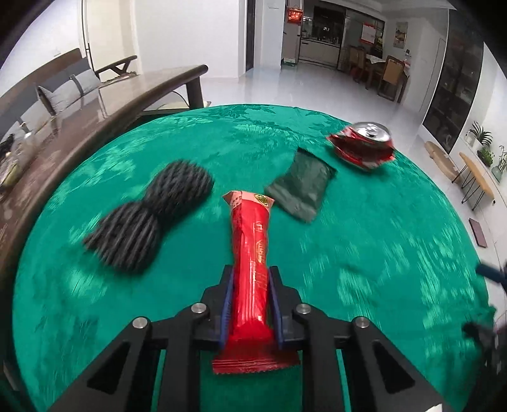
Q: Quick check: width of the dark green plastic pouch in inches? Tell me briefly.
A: It measures about 1.8 inches.
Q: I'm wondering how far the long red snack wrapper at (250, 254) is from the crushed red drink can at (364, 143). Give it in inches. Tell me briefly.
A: Roughly 7.5 inches in a straight line.
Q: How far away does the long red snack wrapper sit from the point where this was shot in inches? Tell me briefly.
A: It's about 4.2 inches away.
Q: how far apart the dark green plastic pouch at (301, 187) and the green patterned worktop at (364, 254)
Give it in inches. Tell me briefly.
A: approx 3.4 inches
